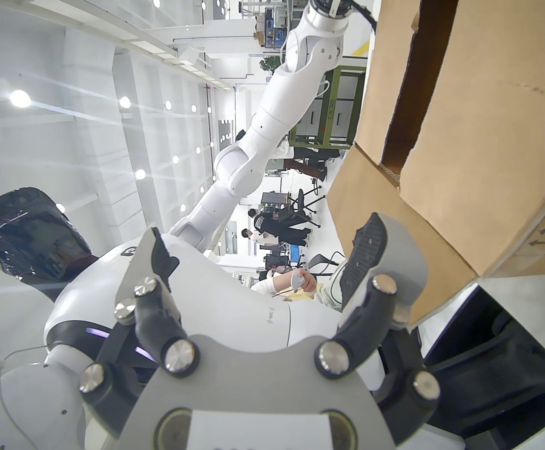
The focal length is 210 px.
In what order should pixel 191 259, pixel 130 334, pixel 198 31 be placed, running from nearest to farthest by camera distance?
pixel 130 334 → pixel 191 259 → pixel 198 31

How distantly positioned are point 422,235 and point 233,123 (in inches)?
289.32

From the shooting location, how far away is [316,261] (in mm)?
1215

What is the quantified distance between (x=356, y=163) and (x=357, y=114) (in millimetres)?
1958

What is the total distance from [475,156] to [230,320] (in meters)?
0.40

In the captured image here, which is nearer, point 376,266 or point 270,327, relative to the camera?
point 376,266

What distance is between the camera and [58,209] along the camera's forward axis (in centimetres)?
44.7

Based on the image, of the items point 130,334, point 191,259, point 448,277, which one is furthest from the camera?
point 191,259

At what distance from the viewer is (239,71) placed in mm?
6139

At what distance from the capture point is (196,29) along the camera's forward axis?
495.9 centimetres

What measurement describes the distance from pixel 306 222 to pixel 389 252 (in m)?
4.42

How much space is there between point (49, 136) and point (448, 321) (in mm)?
5216

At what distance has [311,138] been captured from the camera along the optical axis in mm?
2086

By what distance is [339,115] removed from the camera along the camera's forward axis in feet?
6.64

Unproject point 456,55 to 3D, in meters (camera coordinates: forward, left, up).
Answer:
(0.134, -0.148, 0.124)

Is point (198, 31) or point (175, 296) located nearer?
point (175, 296)

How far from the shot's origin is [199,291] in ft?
1.28

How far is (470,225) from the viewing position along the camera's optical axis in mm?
138

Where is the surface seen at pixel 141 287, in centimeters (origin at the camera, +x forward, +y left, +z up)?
(7.7, 4.7, -2.7)

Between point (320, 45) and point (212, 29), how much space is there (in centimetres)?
663.8

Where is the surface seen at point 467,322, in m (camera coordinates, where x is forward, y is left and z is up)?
(0.507, -0.570, -0.290)

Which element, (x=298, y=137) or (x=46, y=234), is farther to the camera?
(x=298, y=137)

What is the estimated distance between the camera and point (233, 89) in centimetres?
642.0
